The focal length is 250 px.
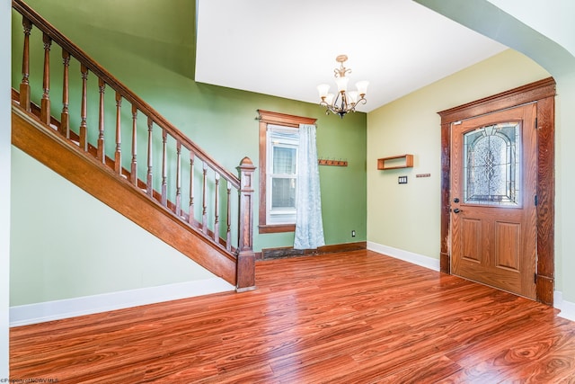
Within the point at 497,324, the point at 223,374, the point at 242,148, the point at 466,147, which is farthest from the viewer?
the point at 242,148

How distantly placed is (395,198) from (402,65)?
81.2 inches

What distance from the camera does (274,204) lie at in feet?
13.8

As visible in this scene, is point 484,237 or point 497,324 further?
point 484,237

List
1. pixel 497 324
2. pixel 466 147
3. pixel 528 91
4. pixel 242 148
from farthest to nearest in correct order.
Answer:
pixel 242 148 → pixel 466 147 → pixel 528 91 → pixel 497 324

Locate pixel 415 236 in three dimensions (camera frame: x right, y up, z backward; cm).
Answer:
(196, -67, -387)

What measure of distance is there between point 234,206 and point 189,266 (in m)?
1.45

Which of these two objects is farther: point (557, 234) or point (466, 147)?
point (466, 147)

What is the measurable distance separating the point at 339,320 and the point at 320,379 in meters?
0.71

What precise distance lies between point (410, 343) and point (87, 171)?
9.37 ft

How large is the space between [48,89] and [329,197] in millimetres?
3767

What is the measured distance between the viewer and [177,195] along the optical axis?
2494mm

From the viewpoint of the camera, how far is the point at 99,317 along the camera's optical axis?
6.95 ft

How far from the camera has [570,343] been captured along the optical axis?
5.91 ft

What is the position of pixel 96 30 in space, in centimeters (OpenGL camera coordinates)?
(-241, 204, -320)

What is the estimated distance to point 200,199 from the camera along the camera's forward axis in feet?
11.9

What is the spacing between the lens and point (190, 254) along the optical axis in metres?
2.53

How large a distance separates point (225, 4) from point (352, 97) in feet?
5.24

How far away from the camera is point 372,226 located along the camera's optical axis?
473cm

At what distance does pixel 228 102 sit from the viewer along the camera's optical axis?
383cm

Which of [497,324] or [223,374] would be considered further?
[497,324]

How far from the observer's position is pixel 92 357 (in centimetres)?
163

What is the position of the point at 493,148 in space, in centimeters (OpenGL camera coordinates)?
(237, 50, -291)
